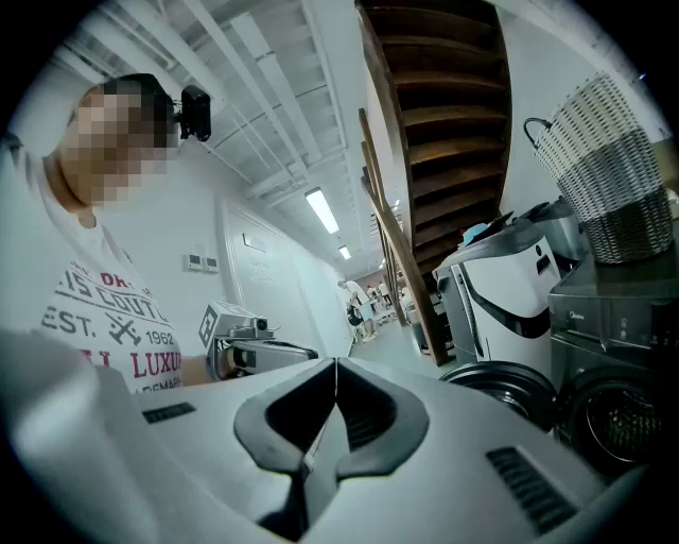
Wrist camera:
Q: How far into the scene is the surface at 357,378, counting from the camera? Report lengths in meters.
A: The camera is 0.085 meters from the surface at 357,378.
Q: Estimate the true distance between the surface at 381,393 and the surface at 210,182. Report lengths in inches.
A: Looks like 58.4 inches.
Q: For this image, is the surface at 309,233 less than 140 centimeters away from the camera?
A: Nope
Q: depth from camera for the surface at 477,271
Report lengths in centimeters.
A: It's roughly 61.8 centimeters from the lens.
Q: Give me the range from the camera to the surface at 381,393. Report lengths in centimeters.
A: Around 6.7 centimeters.
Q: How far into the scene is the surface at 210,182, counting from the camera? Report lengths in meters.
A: About 0.888 meters from the camera.
